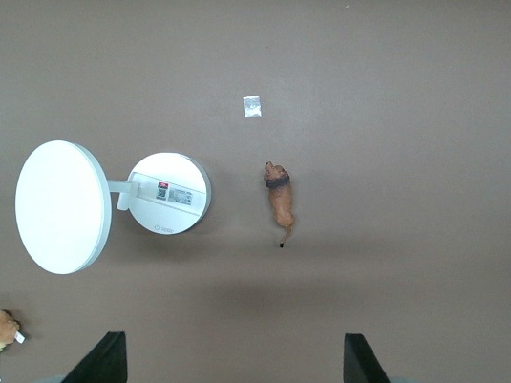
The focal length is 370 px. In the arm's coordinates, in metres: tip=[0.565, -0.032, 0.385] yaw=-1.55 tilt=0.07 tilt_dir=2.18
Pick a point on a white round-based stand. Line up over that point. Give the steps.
White round-based stand: at (62, 195)
Where the gripper would land: (267, 210)
Error right in the picture ≈ -0.169 m
Error up in the picture ≈ 0.052 m
Picture right, in the arm's axes = (cos(yaw), sin(yaw)) = (cos(-1.55), sin(-1.55)) = (0.021, -1.000)
Picture up, in the arm's axes = (-sin(yaw), cos(yaw)) = (1.000, 0.021)
Move = error right * picture right + error up * picture up = -0.169 * (0.021, -1.000) + 0.052 * (1.000, 0.021) = (0.048, 0.170) m
Goal = tip + move = (0.565, -0.032) + (0.048, 0.170) = (0.613, 0.138) m
Length of the move = sqrt(0.048^2 + 0.170^2) = 0.177 m
Lined up to begin with (within 0.02 m)? 0.177 >= 0.02, so no
